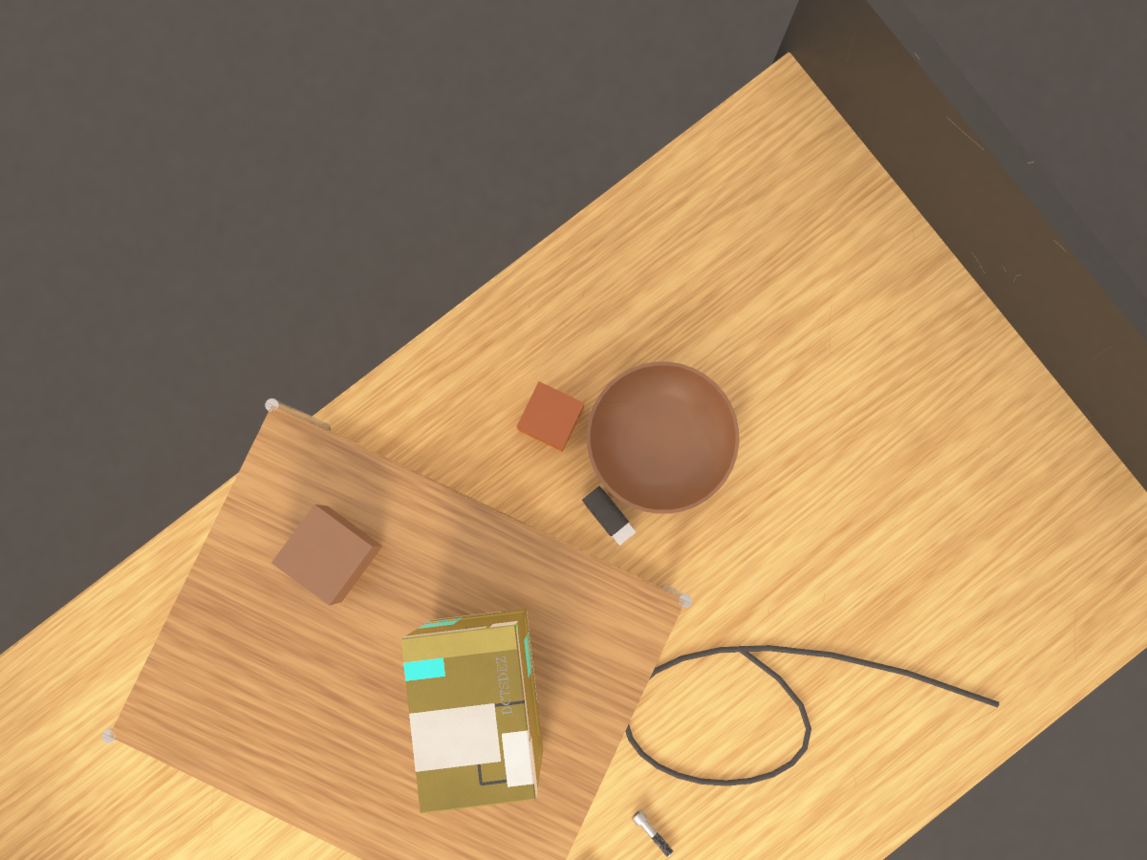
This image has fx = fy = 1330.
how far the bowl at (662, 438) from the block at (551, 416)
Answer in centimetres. 10 cm.
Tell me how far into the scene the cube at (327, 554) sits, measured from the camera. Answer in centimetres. 85 cm.
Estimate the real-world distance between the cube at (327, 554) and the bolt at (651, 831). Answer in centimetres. 39 cm.
